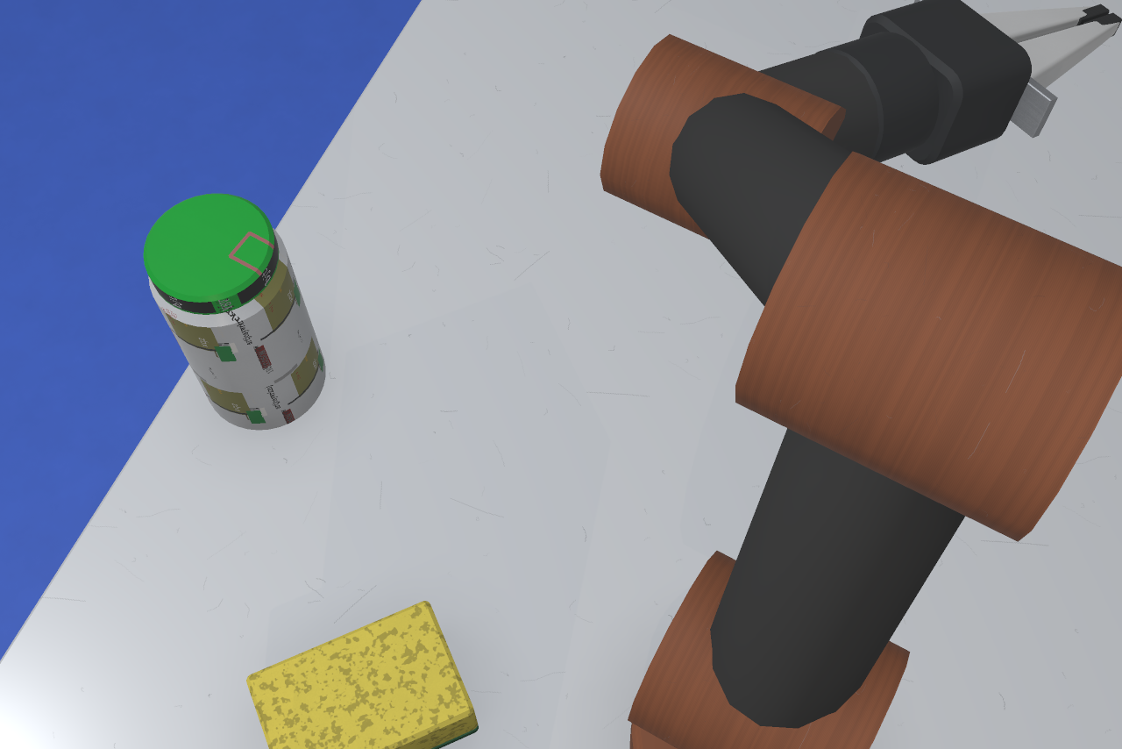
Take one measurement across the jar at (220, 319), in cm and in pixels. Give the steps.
Physical span ~ 6.4 cm
Opposite edges: (178, 343), (296, 279)
Apparent span = sqrt((296 - 178)**2 + (343 - 279)**2) = 134 px
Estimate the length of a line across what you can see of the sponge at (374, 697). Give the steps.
Physical span ~ 9.1 cm
Opposite edges: (267, 743), (455, 664)
Apparent span = sqrt((455 - 267)**2 + (743 - 664)**2) = 204 px
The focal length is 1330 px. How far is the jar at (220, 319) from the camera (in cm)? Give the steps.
Depth = focal length * physical span / apparent span = 1330 * 6.4 / 134 = 63.5 cm
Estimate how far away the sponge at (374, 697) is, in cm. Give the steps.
Depth = focal length * physical span / apparent span = 1330 * 9.1 / 204 = 59.3 cm
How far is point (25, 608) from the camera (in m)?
1.633
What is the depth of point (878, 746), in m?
0.636
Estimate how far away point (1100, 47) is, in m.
0.839
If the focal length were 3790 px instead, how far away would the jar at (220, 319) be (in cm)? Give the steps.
Depth = focal length * physical span / apparent span = 3790 * 6.4 / 134 = 181.0 cm
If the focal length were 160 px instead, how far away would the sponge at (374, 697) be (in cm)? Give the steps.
Depth = focal length * physical span / apparent span = 160 * 9.1 / 204 = 7.1 cm
